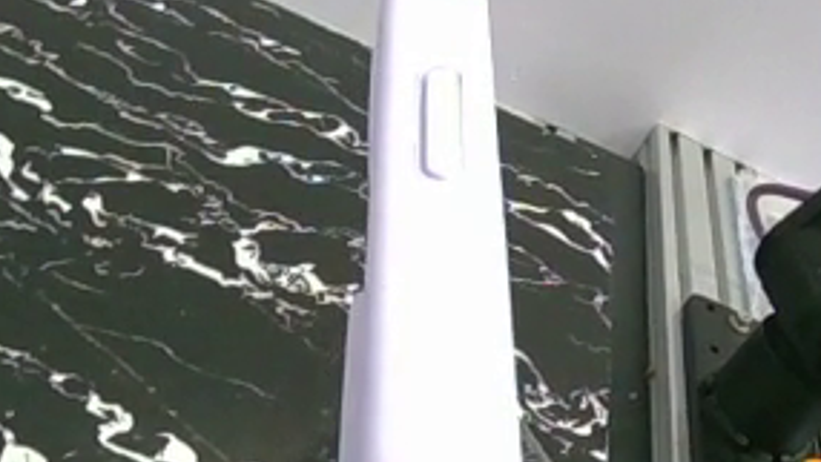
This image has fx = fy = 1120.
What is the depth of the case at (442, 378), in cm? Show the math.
Physical size ≈ 1.3 cm
Edge pixels: (345, 378), (515, 378)
Apparent size = 515 − 345 = 170 px
Depth = focal length × physical size / apparent size = 1120 × 1.3 / 170 = 8.6 cm
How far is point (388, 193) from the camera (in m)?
0.100
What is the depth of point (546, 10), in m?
0.824
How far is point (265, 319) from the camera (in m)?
0.543
